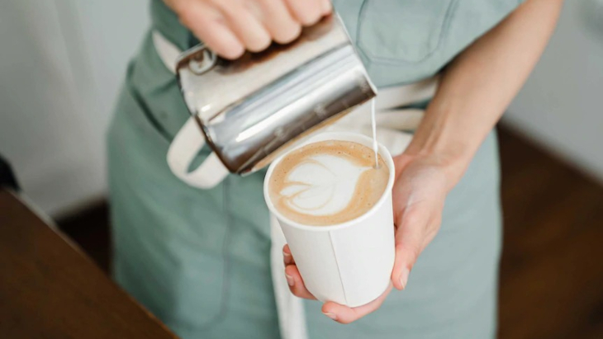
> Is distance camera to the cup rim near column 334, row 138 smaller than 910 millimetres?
Yes
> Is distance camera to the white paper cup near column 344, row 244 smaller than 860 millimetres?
Yes
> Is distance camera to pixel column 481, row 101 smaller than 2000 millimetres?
Yes
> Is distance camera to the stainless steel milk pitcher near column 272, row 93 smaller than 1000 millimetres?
Yes
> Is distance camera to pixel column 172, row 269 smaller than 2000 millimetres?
Yes
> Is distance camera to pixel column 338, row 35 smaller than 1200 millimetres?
Yes
